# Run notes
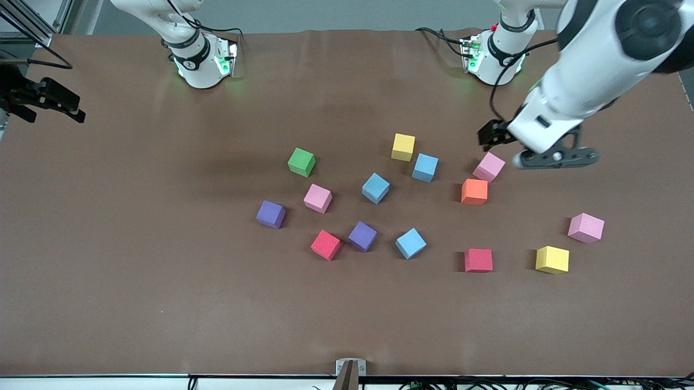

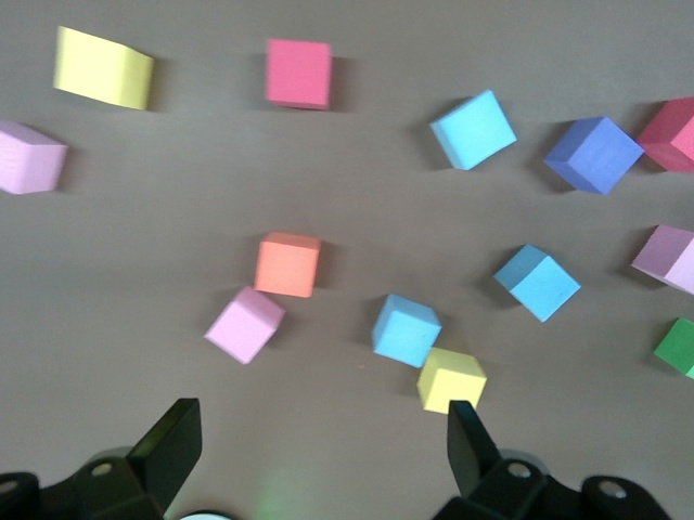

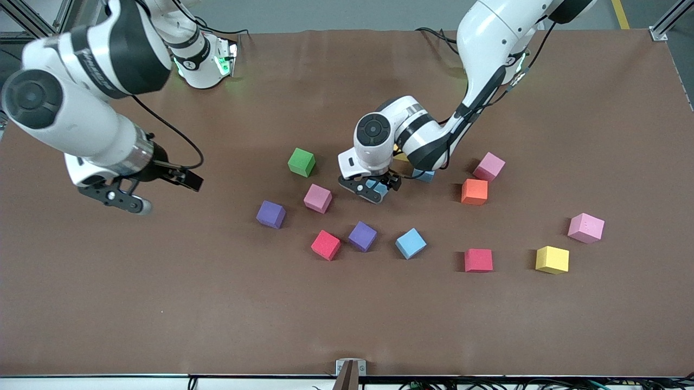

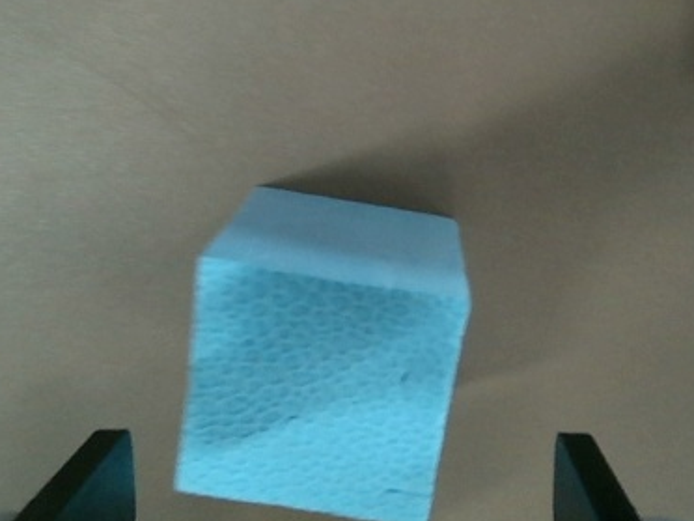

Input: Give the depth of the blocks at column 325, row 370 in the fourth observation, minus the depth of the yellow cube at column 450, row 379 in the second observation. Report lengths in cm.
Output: -36.6 cm.
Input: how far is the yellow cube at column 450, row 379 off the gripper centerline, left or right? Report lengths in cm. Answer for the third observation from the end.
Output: Right: 13.5 cm.
